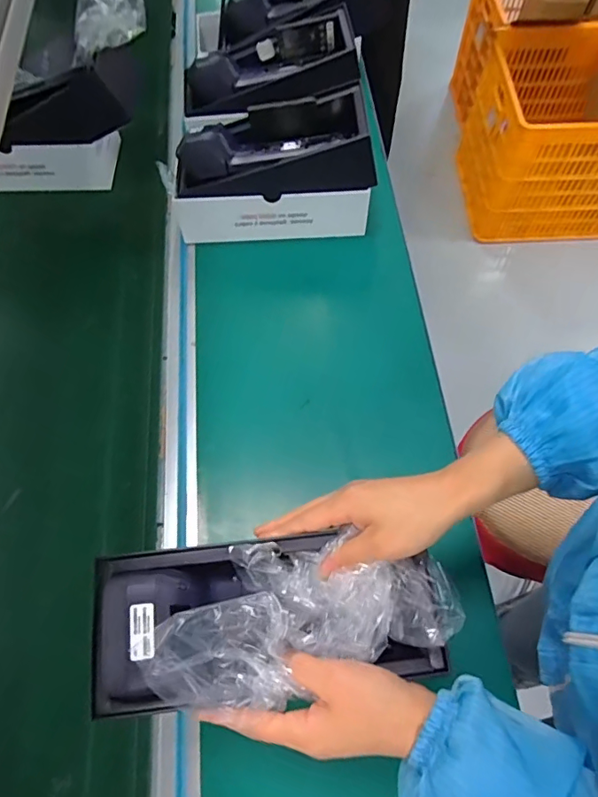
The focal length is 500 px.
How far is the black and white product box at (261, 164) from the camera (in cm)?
66.8
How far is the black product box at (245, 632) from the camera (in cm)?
36.2
